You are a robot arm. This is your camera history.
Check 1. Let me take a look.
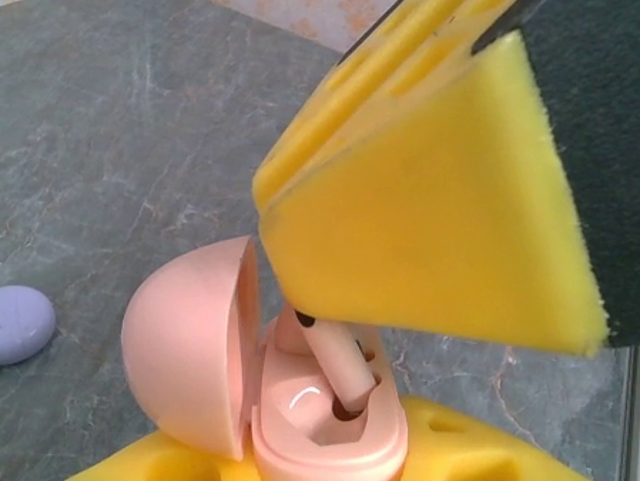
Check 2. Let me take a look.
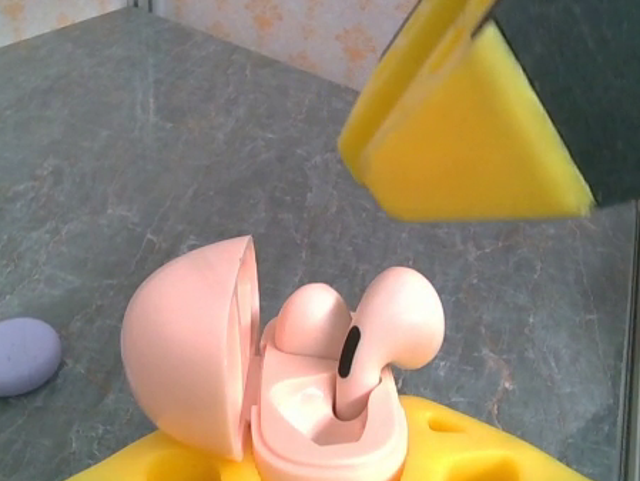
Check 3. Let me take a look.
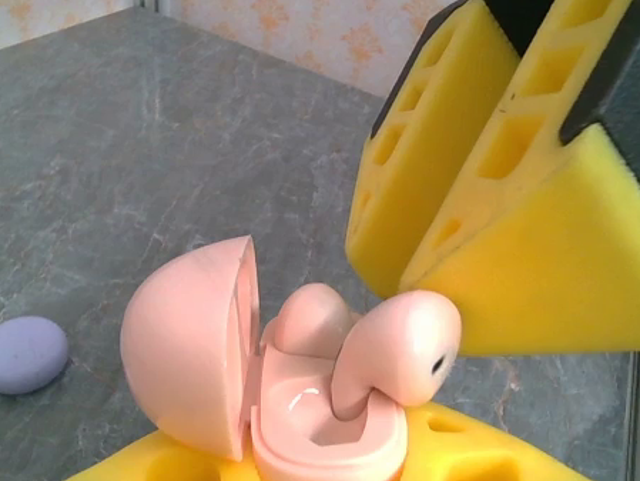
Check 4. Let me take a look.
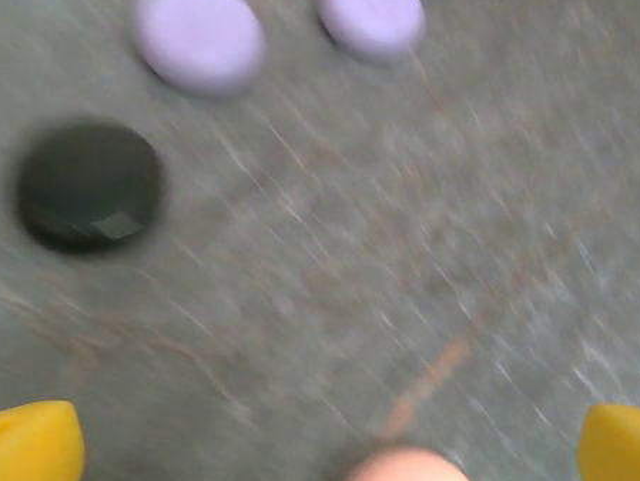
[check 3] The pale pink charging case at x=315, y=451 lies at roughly 7 cm from the camera.
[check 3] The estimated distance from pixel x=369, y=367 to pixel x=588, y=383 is 38 cm.
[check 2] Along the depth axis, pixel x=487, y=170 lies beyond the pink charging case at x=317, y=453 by 3 cm.
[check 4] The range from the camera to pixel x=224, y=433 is 18 cm.
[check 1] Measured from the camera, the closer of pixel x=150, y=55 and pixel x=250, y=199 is pixel x=250, y=199.
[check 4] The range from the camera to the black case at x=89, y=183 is 18 cm.
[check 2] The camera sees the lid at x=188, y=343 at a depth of 7 cm.
